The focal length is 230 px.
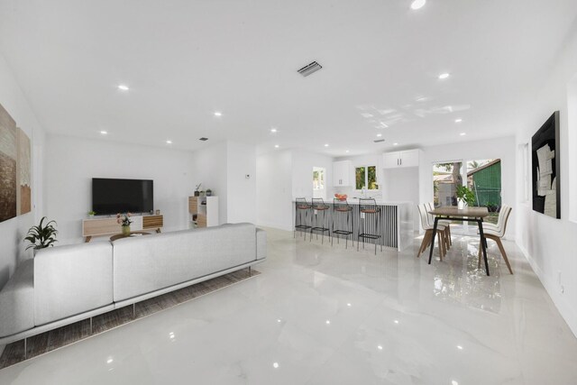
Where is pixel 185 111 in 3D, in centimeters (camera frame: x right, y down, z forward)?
(-179, -141, 398)

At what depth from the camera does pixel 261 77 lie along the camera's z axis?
2.80 metres

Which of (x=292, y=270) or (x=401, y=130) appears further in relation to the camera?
(x=401, y=130)

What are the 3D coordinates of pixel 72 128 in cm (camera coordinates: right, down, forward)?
(-468, -139, 496)

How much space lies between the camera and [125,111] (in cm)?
394

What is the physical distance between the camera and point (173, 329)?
2.08m

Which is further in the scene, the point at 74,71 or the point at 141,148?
the point at 141,148

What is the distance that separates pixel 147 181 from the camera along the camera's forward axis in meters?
6.67

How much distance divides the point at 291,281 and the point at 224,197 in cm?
359

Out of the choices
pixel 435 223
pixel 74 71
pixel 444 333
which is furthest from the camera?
pixel 435 223

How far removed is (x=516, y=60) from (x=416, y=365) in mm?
3180

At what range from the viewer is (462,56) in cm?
237

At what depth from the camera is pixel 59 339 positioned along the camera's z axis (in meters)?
1.96

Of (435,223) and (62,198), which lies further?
(62,198)

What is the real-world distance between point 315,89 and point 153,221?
5866mm

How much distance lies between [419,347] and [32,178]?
5487 millimetres

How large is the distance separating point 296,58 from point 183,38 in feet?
3.56

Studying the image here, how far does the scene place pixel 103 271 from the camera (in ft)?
6.90

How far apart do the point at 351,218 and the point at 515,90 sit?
3.55 metres

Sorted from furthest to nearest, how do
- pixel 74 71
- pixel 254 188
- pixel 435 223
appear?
1. pixel 254 188
2. pixel 435 223
3. pixel 74 71

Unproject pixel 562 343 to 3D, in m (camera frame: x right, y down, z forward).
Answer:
(2.22, 1.23, 1.86)

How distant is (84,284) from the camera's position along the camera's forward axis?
200cm

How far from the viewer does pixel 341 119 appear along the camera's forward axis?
4.45 m
